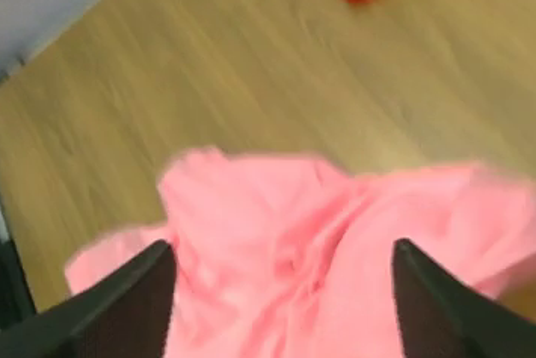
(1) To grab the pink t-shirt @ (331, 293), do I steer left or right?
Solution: right
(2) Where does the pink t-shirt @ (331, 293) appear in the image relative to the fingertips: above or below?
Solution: below
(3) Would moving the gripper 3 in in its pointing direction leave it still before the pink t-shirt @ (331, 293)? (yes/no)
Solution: yes
